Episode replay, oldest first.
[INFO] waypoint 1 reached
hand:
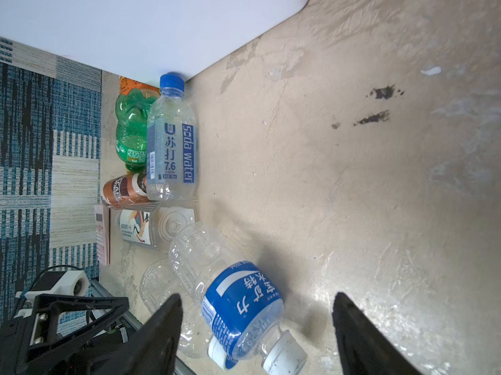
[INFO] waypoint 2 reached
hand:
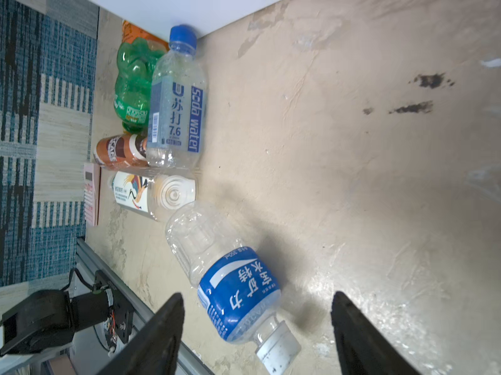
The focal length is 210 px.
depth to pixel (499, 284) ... 11.6 centimetres
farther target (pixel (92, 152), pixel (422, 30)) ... pixel (92, 152)
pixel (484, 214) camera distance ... 12.0 centimetres
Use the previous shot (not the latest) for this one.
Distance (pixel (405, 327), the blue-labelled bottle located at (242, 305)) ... 11.6 centimetres
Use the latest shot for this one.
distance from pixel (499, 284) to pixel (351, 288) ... 8.2 centimetres
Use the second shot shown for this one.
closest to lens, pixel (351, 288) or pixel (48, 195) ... pixel (351, 288)
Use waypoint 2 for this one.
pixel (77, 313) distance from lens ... 41.1 centimetres
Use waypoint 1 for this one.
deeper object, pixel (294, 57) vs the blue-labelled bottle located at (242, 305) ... pixel (294, 57)
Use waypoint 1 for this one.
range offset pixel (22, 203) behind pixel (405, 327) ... 44.4 centimetres
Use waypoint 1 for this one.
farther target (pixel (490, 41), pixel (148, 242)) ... pixel (148, 242)
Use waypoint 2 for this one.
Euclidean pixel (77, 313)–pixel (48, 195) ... 37.8 centimetres
